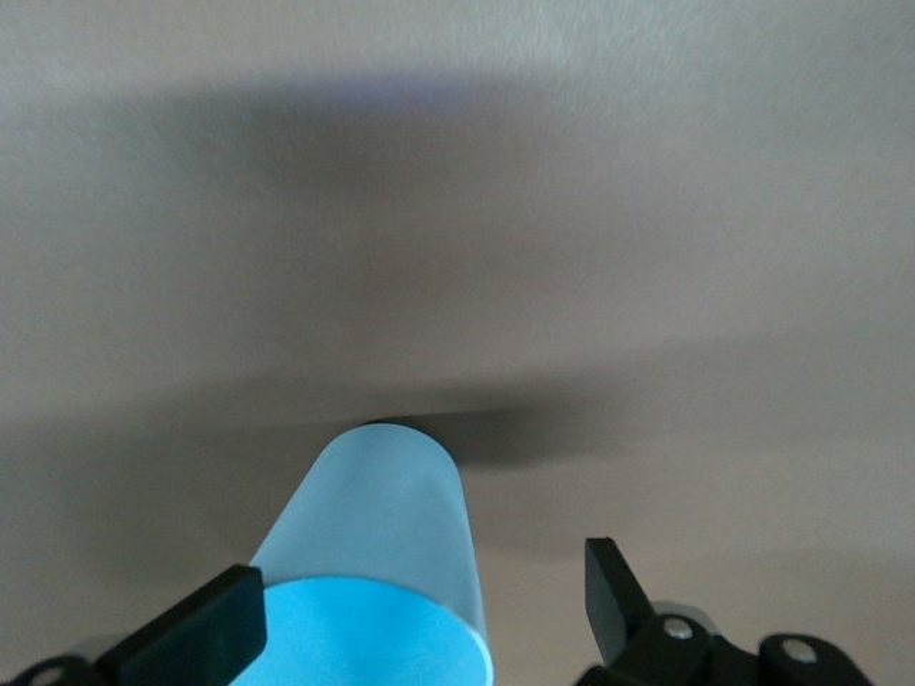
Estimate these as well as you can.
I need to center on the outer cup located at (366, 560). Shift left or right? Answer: That's left.
